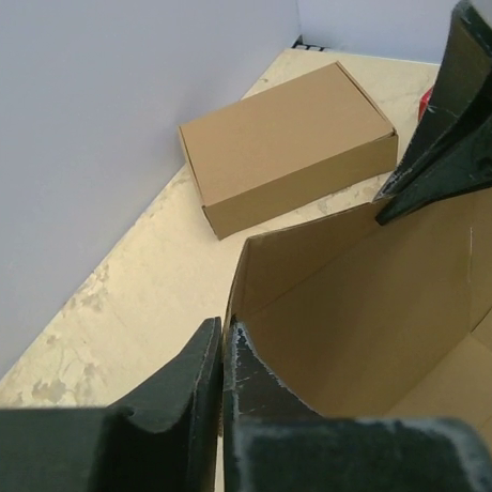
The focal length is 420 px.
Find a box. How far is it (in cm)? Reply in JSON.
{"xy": [308, 138], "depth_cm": 54.4}
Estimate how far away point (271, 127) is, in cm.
57.4
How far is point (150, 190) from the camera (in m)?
0.637
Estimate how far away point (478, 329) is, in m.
0.397
